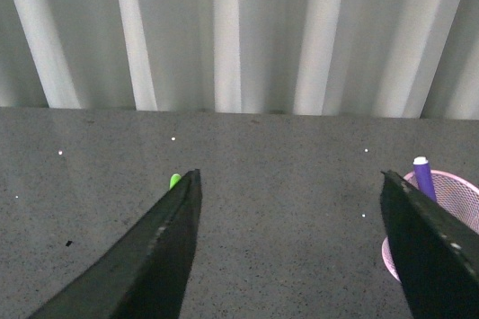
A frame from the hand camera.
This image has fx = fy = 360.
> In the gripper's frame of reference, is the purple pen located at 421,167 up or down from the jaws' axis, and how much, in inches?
6.7 in down
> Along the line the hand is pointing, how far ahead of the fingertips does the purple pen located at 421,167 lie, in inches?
~8.5 in
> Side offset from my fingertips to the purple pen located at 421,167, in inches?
6.5 in right
